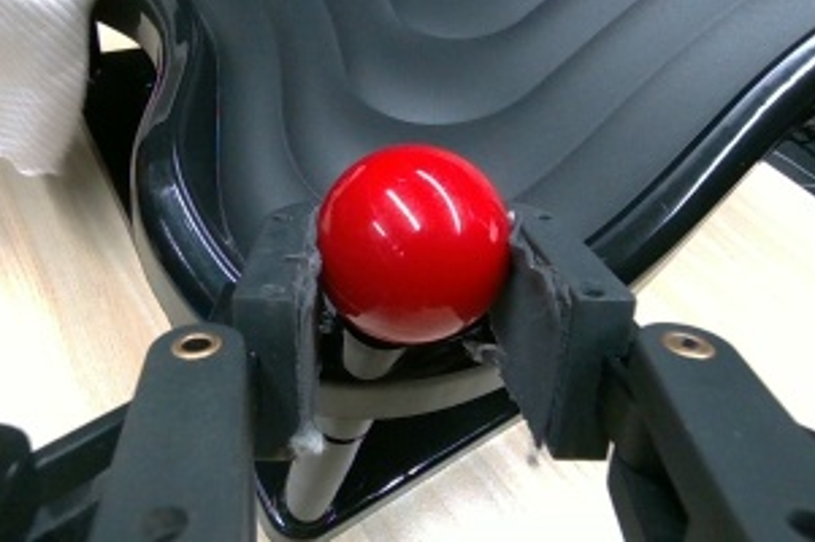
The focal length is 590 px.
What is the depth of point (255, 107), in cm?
16.5
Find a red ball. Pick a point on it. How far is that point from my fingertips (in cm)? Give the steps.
Where the fingertips would meet: at (400, 250), depth ~ 11.2 cm
Red ball: at (412, 212), depth ~ 7.9 cm
Ahead = object depth - fingertip depth = 7.9 - 11.2 = -3.3 cm
Right of the fingertips ~ -0.1 cm
Down from the fingertips ~ -0.7 cm
Straight-line distance = sqrt(ahead**2 + right**2 + down**2) = sqrt((-3.3)**2 + (-0.1)**2 + (-0.7)**2) = 3.4 cm
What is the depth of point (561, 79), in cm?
14.9
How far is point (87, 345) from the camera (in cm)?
22.0
